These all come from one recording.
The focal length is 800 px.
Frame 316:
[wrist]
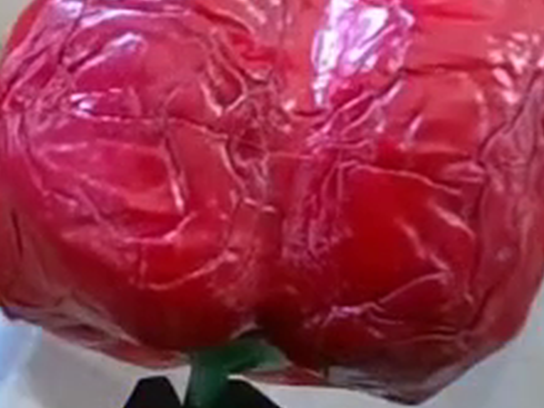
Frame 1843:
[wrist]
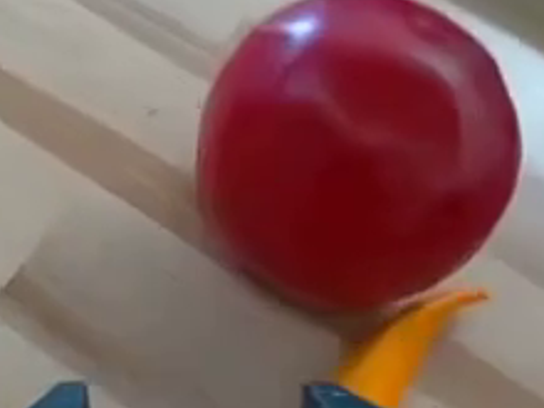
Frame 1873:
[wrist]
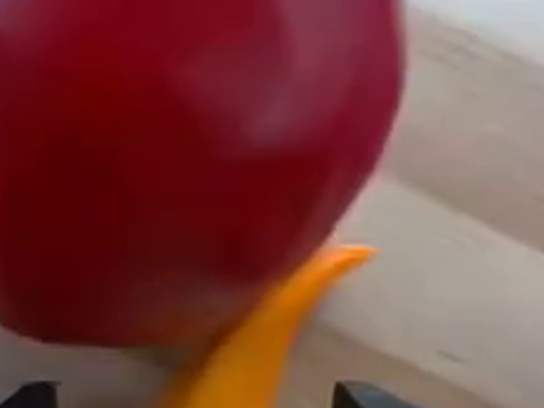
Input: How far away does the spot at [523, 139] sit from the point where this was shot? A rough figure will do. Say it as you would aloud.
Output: fifteen centimetres
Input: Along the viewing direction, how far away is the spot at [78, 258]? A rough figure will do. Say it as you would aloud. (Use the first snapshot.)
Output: eight centimetres
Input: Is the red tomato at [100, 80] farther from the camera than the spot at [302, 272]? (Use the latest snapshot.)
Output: no
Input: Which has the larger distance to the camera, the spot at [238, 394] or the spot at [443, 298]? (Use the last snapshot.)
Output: the spot at [443, 298]
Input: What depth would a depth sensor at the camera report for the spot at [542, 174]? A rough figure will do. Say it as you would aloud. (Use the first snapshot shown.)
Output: ten centimetres
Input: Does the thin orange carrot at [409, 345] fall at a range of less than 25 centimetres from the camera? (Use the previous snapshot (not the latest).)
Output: yes
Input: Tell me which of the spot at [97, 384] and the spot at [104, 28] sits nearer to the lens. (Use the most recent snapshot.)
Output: the spot at [104, 28]
